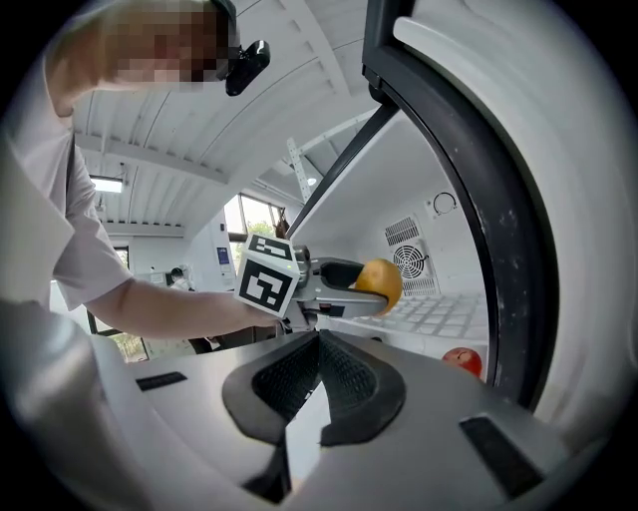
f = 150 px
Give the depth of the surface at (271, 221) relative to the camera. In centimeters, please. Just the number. 550.5
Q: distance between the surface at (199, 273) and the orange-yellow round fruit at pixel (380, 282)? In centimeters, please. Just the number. 382.6
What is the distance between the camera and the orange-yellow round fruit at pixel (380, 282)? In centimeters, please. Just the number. 18.7
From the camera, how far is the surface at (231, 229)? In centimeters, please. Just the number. 398.6
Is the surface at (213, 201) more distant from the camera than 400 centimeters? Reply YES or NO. NO.
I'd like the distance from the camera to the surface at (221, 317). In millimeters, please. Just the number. 189
